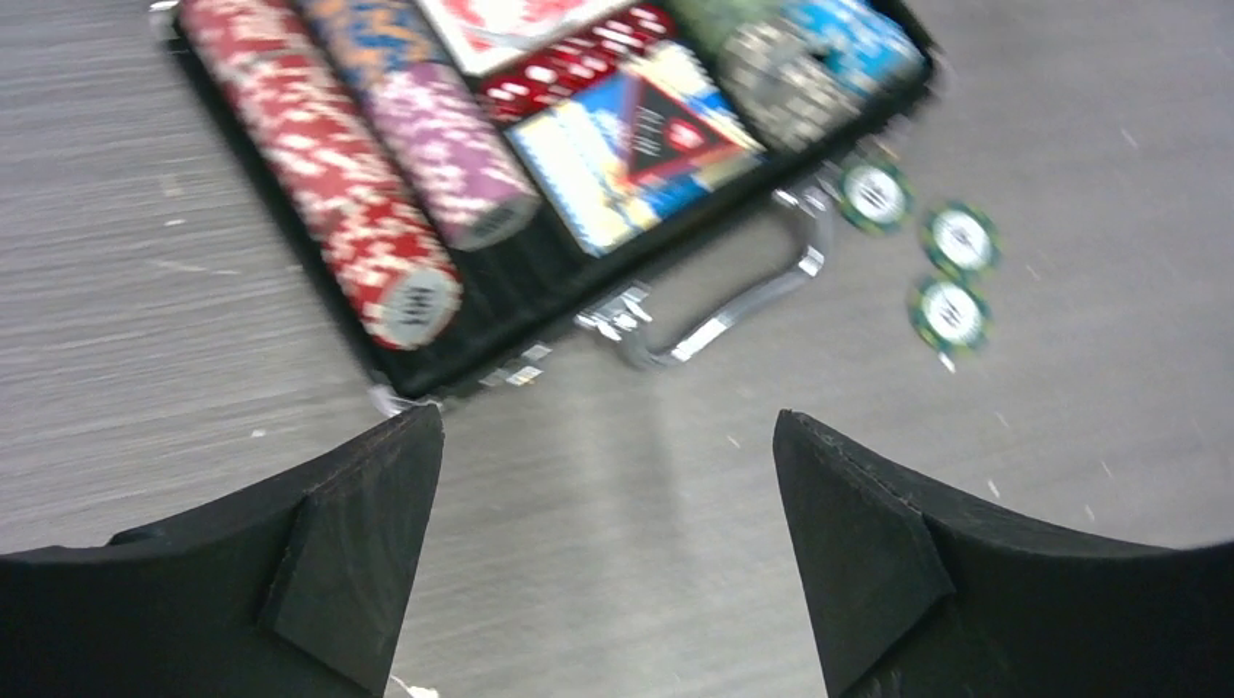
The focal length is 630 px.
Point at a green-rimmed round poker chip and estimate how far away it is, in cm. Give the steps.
Pixel: (949, 311)
Edge pixels: (911, 295), (986, 338)
Size in pixels = √((986 − 911)² + (338 − 295)²) = 86 px
Physical size ≈ 4.3 cm
Distance from the camera = focal length × physical size ÷ size in pixels = 630 × 4.3 ÷ 86 = 31.5 cm
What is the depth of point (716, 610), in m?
0.269
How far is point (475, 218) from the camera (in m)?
0.245
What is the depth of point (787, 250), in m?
0.304
